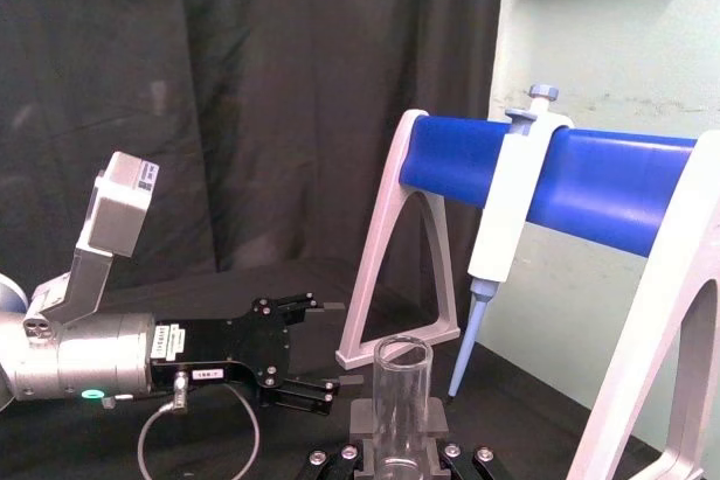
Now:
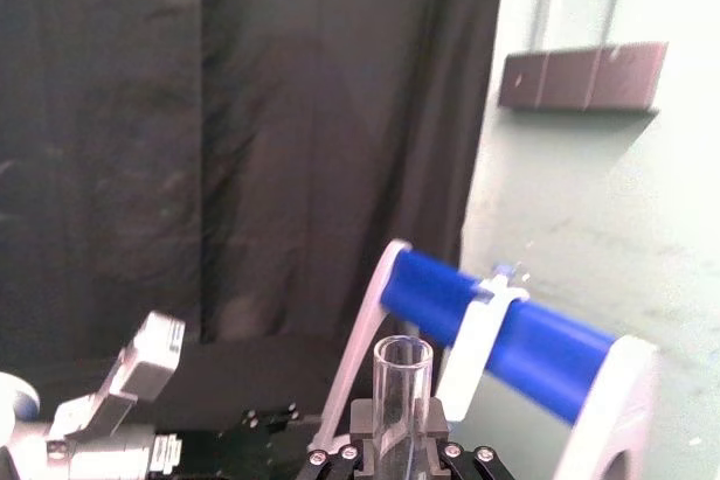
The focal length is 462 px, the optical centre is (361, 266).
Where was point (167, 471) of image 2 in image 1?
[170, 358]
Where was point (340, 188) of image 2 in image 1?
[348, 90]
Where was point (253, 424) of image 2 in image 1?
[266, 311]
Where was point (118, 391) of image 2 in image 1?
[87, 246]
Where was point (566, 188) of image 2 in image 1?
[603, 56]
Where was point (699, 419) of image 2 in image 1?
out of view
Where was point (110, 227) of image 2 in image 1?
[102, 146]
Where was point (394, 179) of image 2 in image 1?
[406, 75]
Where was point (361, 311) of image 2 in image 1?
[380, 194]
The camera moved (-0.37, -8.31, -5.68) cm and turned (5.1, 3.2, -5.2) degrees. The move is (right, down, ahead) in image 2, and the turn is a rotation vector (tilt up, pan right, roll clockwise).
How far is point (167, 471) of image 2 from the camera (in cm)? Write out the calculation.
In image 1: (170, 358)
Lens distortion: small
Without the rotation = (170, 358) rotated by (-5.1, -3.2, 5.2) degrees = (125, 385)
Disparity in y = 385 − 471 = -86 px
Pixels from centre = 385 − 266 = 119 px
Depth = (focal length × move down − pixels from centre × move ahead) ÷ disparity = (462 × (-8.31) − 119 × (-5.68)) ÷ (-86) = (-3839.22 − (-675.92)) ÷ (-86) = -3163.3 ÷ (-86) = 36.8 cm
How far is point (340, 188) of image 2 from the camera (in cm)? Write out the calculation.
In image 1: (348, 90)
Lens distortion: small
Without the rotation = (348, 90) rotated by (-5.1, -3.2, 5.2) degrees = (337, 134)
Disparity in y = 134 − 188 = -54 px
Pixels from centre = 134 − 266 = -132 px
Depth = (focal length × move down − pixels from centre × move ahead) ÷ disparity = (462 × (-8.31) − (-132) × (-5.68)) ÷ (-54) = (-3839.22 − 749.76) ÷ (-54) = -4588.98 ÷ (-54) = 85.0 cm
